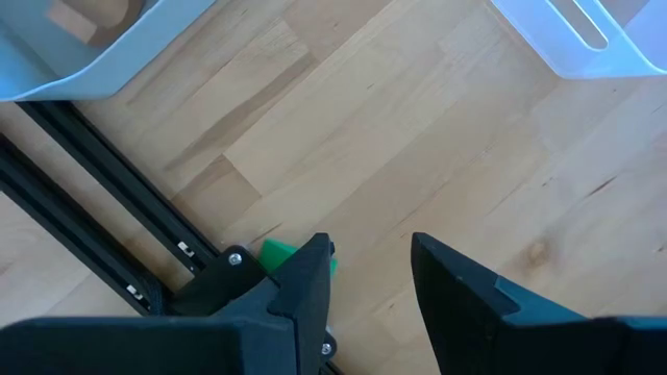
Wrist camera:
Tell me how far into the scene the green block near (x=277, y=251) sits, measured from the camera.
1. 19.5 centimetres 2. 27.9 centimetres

2

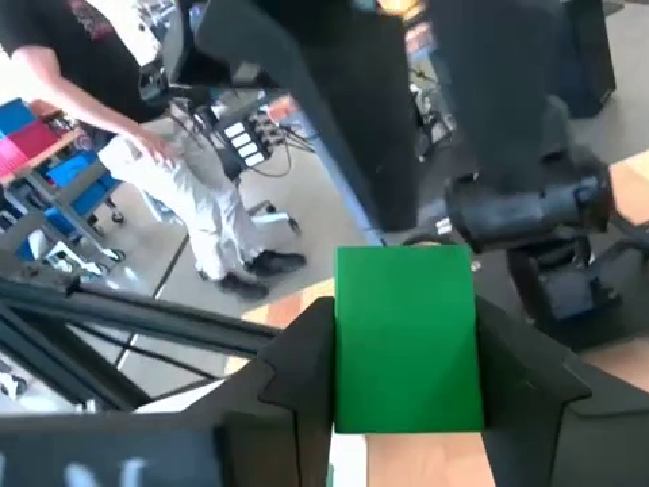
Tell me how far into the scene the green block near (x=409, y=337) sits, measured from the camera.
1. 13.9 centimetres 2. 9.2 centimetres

2

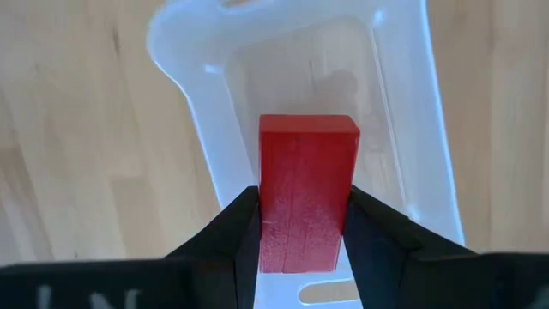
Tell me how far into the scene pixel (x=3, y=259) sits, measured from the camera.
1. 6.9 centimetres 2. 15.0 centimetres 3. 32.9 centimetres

3

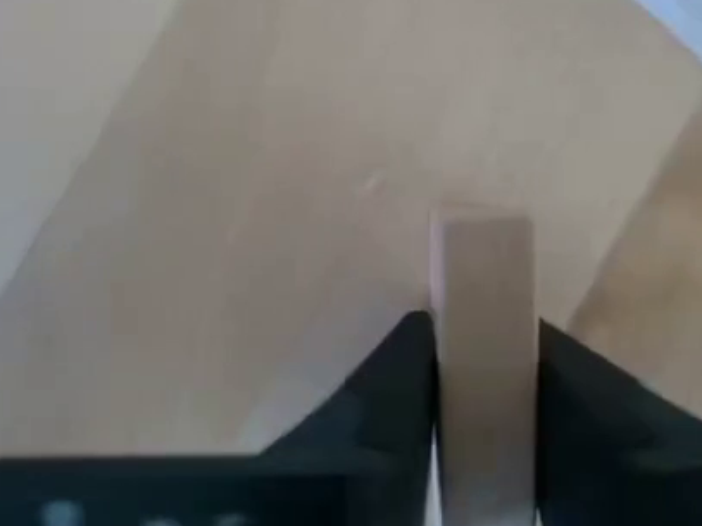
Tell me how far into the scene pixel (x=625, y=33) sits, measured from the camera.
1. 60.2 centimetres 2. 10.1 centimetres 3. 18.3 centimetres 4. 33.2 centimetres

2

